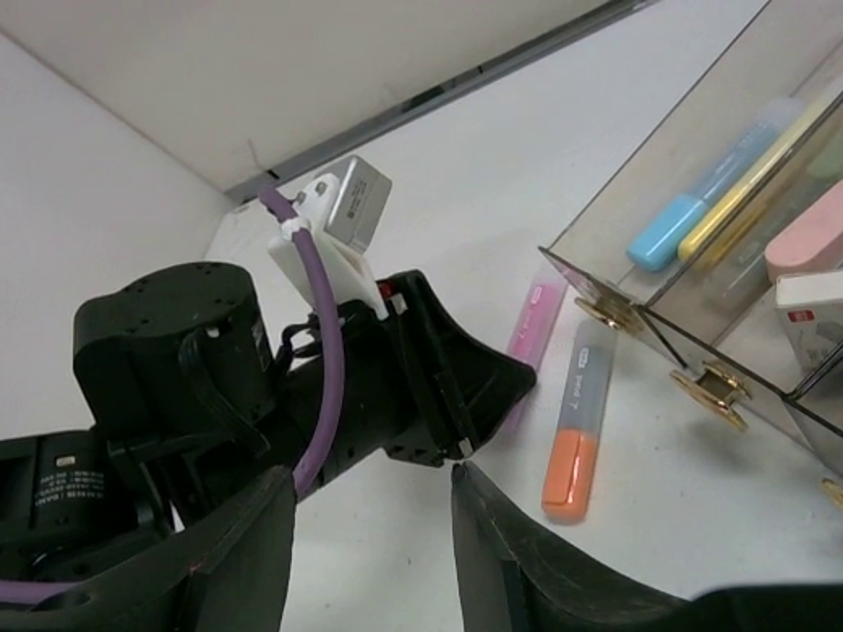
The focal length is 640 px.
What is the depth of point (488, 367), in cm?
34.9
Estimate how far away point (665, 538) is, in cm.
29.6
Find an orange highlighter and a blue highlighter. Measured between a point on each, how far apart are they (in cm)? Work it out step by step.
Orange highlighter: pixel (574, 454), depth ≈ 33.2 cm
Blue highlighter: pixel (654, 250), depth ≈ 34.9 cm
Difference in the image plane ≈ 12.0 cm
Depth difference = 34.9 - 33.2 = 1.7 cm
Distance = √(difference in the image plane² + depth difference²) = √(12.0² + 1.7²) = 12.1 cm
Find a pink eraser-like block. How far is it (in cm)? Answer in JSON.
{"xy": [822, 235], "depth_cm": 26.8}
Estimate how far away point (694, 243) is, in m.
0.33
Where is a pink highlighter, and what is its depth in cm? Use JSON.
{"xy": [548, 287], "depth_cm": 42.0}
